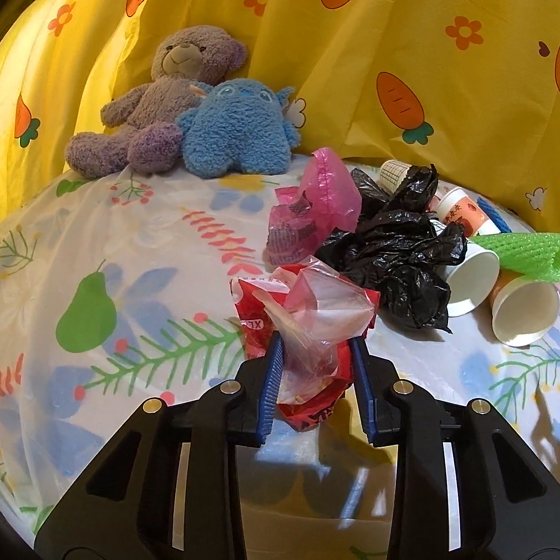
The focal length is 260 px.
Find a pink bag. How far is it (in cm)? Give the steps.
Pixel: (325, 203)
Edges: (268, 227), (352, 181)
Apparent size = √((352 − 268)² + (227 − 181)²) = 96 px
True size ≈ 7.2 cm
Distance = focal length × true size ÷ apparent size = 260 × 7.2 ÷ 96 = 19.5 cm
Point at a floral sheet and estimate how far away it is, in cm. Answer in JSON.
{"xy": [103, 300], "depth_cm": 15.0}
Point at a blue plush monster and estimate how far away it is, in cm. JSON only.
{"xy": [239, 129], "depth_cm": 32.1}
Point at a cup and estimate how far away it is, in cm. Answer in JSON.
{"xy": [524, 304], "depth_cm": 17.2}
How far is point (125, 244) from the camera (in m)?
0.199
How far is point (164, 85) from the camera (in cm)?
32.9
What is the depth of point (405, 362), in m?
0.163
